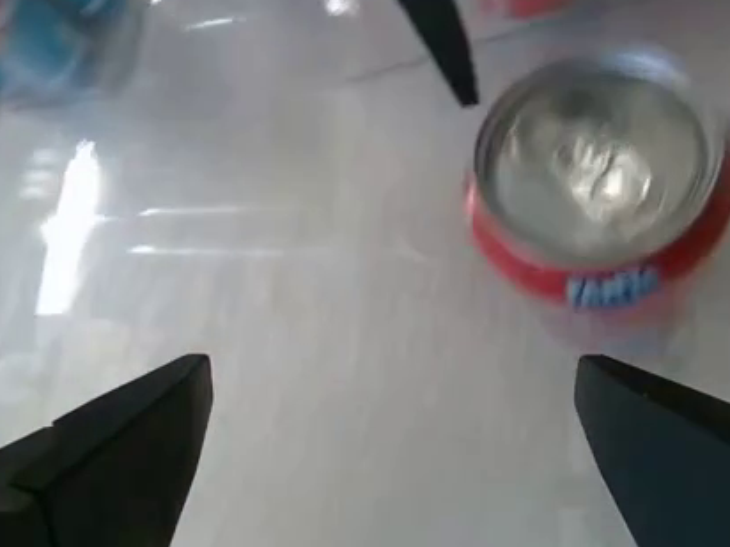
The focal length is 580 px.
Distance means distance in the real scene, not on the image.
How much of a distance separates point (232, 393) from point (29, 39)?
0.884 ft

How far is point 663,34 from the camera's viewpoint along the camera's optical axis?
261 millimetres

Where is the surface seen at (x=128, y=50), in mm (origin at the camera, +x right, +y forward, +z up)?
(-170, 407, 160)

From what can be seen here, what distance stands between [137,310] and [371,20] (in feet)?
0.722

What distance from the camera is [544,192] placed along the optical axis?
0.477 ft

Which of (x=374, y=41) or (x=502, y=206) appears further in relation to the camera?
(x=374, y=41)

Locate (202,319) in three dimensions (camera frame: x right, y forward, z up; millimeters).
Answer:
(-93, 325, -26)

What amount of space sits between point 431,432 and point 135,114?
0.953ft

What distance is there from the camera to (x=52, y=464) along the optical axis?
6.3cm

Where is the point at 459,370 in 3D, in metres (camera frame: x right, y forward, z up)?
(0.043, 0.260, -0.044)

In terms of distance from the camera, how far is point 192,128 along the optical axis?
0.364 m

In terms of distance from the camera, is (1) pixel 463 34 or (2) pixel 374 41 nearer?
(1) pixel 463 34

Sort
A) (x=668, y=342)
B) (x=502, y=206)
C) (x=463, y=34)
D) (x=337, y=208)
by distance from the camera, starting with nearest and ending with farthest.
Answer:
(x=463, y=34)
(x=502, y=206)
(x=668, y=342)
(x=337, y=208)

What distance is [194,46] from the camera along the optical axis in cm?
38.1

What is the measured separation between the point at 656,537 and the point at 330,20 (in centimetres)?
32.4

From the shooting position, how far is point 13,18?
13.91 inches

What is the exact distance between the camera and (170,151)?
1.201ft

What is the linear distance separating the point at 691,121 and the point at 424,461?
0.177 m

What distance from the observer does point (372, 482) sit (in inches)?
10.37

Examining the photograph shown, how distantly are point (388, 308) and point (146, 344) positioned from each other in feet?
0.507

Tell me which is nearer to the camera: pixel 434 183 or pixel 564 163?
pixel 564 163

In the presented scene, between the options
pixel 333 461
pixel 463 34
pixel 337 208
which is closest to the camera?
pixel 463 34

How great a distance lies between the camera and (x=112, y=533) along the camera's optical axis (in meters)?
0.071
